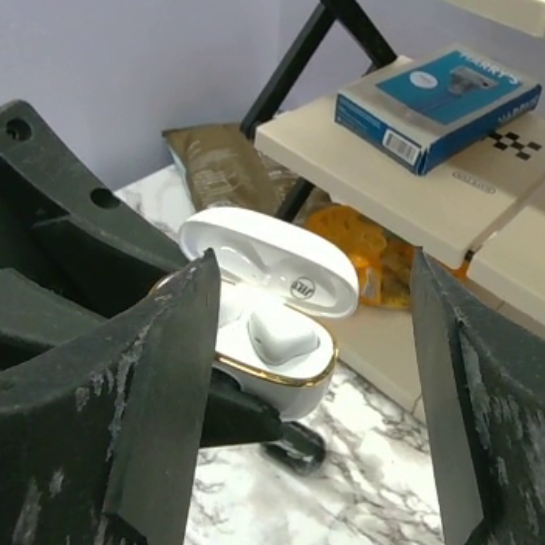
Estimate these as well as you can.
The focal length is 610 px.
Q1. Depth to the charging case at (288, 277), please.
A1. Roughly 169 mm from the viewpoint.

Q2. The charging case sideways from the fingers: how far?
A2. Something like 8 mm left.

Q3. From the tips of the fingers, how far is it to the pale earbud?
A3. 22 mm from the fingertips.

